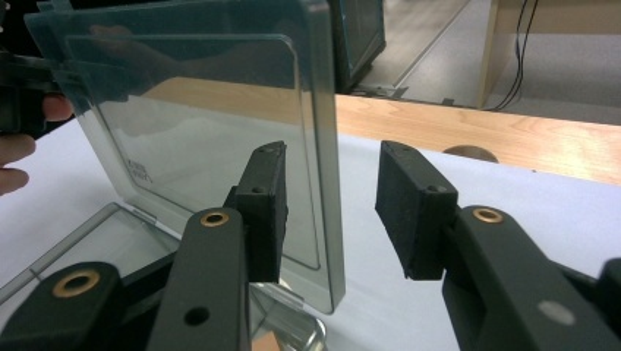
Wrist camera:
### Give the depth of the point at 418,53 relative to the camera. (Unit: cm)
198.4

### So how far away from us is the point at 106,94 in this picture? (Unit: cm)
20.6

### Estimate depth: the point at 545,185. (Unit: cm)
22.2

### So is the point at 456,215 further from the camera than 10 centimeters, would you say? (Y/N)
N

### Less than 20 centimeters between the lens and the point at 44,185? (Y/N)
N

